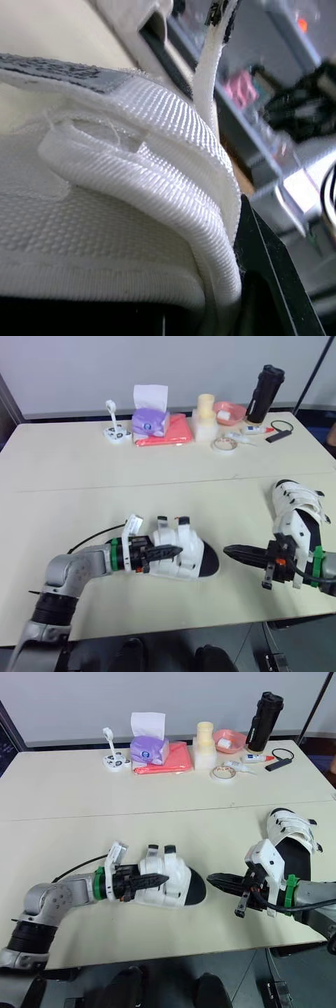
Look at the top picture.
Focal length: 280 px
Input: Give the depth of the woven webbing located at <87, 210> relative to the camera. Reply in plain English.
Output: The distance between the lens and the woven webbing located at <87, 210> is 6 cm.
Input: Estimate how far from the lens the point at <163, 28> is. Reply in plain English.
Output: The z-distance from the camera to the point at <163, 28> is 40 cm.
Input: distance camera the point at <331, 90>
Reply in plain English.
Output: The range from the camera to the point at <331, 90> is 19 cm.
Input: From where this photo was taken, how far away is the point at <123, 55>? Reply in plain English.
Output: The camera's distance to the point at <123, 55> comes out to 34 cm.
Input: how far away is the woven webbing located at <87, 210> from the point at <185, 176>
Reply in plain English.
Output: From the point at <185, 176> to the woven webbing located at <87, 210> it is 2 cm.
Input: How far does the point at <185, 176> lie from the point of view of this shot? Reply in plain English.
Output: In camera coordinates, the point at <185, 176> has a depth of 6 cm.
